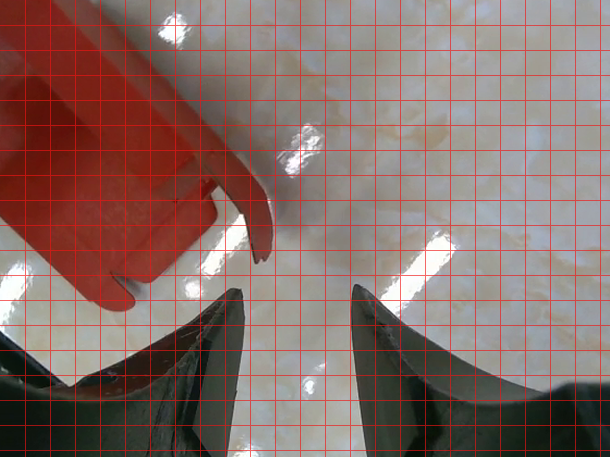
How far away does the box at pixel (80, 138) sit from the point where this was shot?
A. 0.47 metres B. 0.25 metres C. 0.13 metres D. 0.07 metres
B
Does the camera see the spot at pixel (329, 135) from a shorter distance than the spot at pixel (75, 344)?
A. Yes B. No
A
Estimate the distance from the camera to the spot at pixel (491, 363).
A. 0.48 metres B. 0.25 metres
B
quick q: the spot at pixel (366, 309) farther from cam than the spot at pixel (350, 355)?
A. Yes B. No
B
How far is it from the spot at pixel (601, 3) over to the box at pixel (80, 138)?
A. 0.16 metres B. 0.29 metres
B
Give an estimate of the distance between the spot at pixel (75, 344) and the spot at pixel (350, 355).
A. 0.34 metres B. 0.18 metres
B
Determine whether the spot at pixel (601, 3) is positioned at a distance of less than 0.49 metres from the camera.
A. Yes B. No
A
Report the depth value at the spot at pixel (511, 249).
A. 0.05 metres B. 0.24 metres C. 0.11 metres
B
